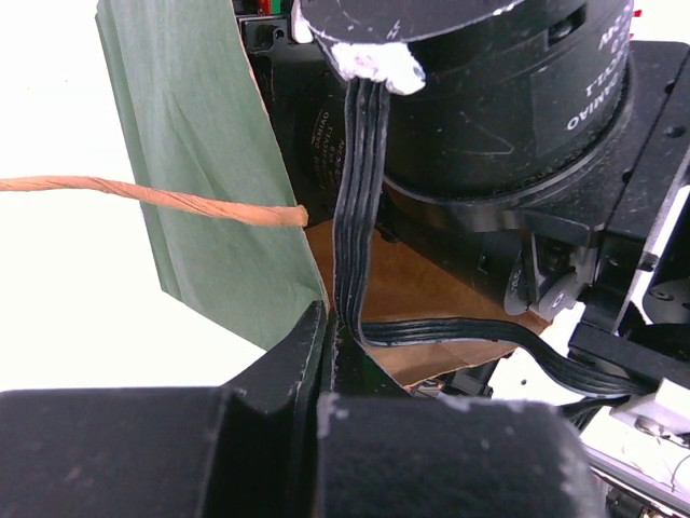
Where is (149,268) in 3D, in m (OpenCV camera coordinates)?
(-0.160, 0.004, 0.350)

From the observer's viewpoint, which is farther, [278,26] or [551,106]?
[278,26]

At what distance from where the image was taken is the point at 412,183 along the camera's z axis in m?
0.115

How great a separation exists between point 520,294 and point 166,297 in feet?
1.016

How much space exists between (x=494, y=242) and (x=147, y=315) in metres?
0.317

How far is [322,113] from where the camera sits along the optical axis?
0.162 metres

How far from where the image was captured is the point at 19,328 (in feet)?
0.999

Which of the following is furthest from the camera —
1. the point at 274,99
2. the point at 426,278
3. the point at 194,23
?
the point at 426,278

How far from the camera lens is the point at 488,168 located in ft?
0.331

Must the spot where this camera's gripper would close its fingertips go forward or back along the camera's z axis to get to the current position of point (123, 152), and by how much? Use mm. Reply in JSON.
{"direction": "forward", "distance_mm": 174}

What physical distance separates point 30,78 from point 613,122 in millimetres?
343

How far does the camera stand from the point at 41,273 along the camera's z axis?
306 mm

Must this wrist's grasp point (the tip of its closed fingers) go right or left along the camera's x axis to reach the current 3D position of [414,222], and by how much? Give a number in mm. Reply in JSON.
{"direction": "right", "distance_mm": 28}

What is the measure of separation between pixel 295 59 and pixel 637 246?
0.127m

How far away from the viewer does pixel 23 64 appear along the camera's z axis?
0.919ft

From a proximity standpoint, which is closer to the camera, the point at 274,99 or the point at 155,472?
the point at 155,472

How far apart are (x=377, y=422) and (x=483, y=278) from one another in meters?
0.106

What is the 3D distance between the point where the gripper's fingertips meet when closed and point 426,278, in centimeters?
5.4

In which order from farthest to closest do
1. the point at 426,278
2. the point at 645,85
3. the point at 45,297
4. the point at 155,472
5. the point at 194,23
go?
the point at 45,297 > the point at 426,278 > the point at 194,23 > the point at 645,85 > the point at 155,472

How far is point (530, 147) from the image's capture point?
0.316 ft

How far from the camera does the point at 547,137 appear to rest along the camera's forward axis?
0.314 feet

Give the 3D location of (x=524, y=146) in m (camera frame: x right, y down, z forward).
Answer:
(0.041, -0.027, 0.096)

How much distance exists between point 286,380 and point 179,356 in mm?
332

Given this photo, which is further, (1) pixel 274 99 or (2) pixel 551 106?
(1) pixel 274 99

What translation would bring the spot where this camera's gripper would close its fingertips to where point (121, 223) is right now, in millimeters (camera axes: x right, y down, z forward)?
(-169, -49, 182)

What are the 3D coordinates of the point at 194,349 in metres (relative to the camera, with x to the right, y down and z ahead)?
(-0.135, 0.077, 0.385)

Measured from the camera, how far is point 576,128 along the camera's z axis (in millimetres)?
98
